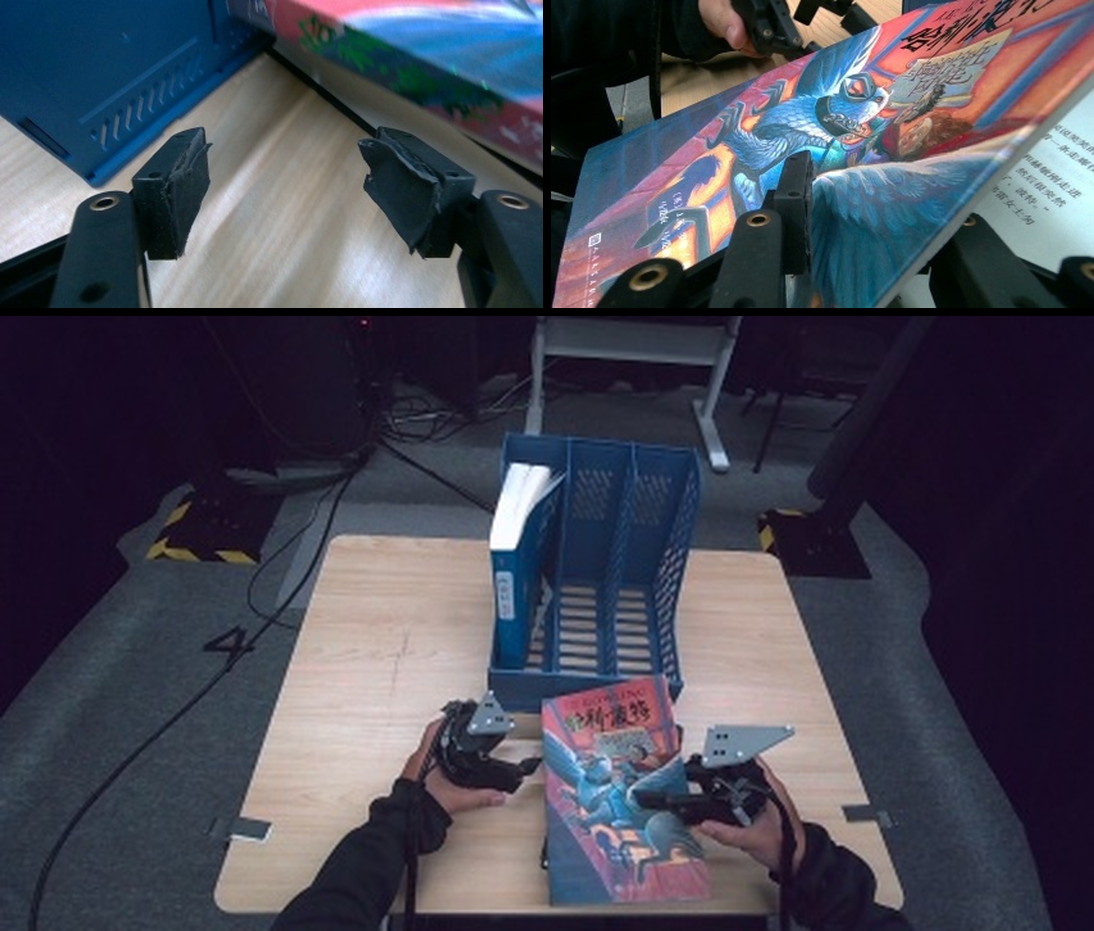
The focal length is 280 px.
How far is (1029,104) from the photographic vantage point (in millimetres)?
59

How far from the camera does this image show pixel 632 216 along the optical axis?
0.135 metres

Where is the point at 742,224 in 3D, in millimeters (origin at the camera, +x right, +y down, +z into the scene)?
(-19, 17, 67)

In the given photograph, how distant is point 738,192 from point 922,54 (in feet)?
0.302

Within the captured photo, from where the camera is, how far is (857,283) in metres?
0.068

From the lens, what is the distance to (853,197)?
0.083 metres

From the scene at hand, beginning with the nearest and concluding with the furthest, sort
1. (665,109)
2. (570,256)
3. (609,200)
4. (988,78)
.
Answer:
(988,78), (570,256), (609,200), (665,109)

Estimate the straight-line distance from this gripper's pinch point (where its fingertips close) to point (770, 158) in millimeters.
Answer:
37

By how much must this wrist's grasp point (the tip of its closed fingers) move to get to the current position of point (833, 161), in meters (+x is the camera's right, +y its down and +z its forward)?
(-0.005, -0.004, -0.013)

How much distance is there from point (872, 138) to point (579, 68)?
0.355 metres

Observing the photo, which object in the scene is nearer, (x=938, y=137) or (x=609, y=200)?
(x=938, y=137)

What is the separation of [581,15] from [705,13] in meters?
0.125

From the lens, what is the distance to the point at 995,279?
51 mm

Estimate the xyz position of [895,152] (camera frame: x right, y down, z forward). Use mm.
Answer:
(21, -1, 82)

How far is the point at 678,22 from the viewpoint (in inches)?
10.49

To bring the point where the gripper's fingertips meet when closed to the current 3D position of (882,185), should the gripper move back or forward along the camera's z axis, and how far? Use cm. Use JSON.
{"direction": "back", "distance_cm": 3.5}

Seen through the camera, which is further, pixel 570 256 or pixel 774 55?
pixel 774 55

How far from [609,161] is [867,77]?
6.89 inches

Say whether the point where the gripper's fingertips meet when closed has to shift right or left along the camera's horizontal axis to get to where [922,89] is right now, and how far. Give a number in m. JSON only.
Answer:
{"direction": "right", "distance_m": 0.023}

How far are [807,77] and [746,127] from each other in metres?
0.047

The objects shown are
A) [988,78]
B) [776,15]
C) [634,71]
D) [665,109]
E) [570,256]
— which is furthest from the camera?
[634,71]

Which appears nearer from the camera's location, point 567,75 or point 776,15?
point 776,15

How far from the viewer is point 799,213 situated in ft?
0.239

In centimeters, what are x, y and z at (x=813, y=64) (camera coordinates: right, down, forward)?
(-0.5, -5.4, 17.0)

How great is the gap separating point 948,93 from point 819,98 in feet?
0.245

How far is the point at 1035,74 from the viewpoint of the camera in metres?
0.062

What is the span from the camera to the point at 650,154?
176 mm
